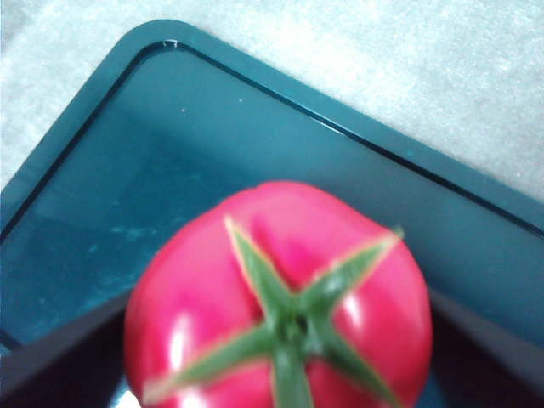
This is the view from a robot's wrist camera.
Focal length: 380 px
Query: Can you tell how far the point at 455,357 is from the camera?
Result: 9.7 cm
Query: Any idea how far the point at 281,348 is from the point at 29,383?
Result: 4.9 cm
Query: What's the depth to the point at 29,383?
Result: 7.3 cm
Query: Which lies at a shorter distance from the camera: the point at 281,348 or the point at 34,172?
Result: The point at 281,348
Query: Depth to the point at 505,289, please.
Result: 14.1 cm
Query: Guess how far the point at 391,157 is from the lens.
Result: 15.6 cm
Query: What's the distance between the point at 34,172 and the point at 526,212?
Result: 19.8 cm
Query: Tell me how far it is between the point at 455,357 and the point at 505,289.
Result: 6.0 cm
